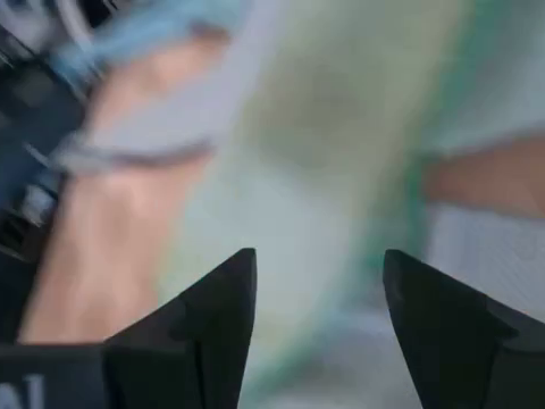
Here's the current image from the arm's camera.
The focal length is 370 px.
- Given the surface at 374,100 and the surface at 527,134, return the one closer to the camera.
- the surface at 527,134
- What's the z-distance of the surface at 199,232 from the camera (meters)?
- approximately 0.318 meters
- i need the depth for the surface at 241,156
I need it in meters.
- approximately 0.347 meters
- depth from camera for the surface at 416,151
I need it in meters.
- approximately 0.278 meters
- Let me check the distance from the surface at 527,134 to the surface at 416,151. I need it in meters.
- approximately 0.075 meters
